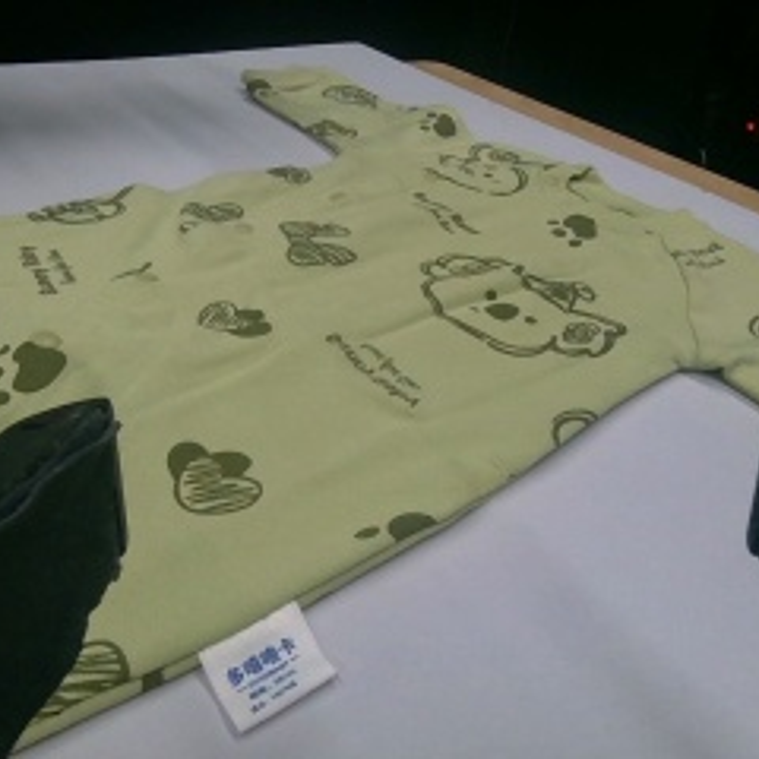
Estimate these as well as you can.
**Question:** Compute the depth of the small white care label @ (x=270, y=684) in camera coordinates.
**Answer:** About 15.5 cm from the camera.

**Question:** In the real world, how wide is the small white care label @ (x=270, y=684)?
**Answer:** It measures about 2.5 cm.

